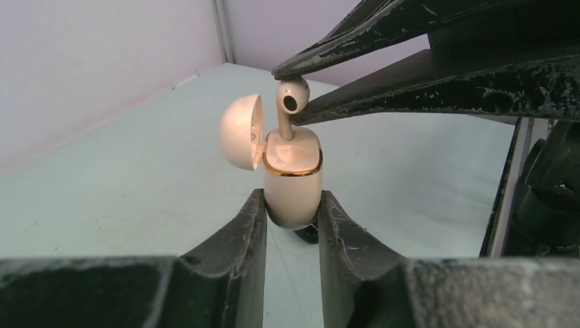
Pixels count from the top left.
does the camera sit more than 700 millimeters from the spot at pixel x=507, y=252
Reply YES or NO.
NO

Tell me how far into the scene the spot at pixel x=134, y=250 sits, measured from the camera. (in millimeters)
The depth of the spot at pixel x=134, y=250 is 425 millimeters.

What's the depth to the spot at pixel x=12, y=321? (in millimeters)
From the viewpoint of this photo, the spot at pixel x=12, y=321 is 32 millimeters away.

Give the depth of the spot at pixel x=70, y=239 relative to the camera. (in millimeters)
The spot at pixel x=70, y=239 appears at a camera distance of 448 millimeters.

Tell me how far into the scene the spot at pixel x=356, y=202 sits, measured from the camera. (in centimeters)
In this image, the depth of the spot at pixel x=356, y=202 is roughly 46.1 centimeters.

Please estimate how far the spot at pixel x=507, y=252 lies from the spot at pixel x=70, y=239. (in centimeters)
The straight-line distance between the spot at pixel x=507, y=252 and the spot at pixel x=70, y=239 is 54.2 centimeters.

